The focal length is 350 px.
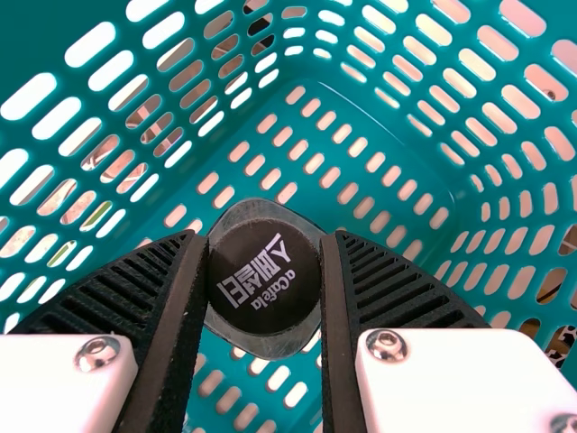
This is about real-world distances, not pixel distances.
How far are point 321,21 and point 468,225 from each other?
191 mm

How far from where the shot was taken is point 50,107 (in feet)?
0.511

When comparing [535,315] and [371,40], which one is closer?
[535,315]

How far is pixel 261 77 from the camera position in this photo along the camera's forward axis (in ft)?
0.903

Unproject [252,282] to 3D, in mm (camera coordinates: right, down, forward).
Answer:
(-12, 24, 116)

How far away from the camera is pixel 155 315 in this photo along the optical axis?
8.4cm

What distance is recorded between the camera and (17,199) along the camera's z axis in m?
0.179

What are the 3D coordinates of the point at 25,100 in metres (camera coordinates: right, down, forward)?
(-0.113, -0.047, 0.149)

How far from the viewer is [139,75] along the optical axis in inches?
7.24

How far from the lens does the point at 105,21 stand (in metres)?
0.148

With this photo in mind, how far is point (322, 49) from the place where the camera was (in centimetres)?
27.8

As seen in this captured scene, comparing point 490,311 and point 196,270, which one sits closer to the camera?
point 196,270

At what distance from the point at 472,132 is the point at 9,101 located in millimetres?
267

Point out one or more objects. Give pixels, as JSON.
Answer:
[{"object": "black-capped bottle", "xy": [262, 345]}]

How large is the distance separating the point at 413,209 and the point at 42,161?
10.19 inches

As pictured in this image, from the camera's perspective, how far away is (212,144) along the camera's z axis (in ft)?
0.925

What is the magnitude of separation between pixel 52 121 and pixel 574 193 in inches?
10.84

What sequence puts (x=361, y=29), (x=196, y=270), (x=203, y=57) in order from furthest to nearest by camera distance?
1. (x=361, y=29)
2. (x=203, y=57)
3. (x=196, y=270)
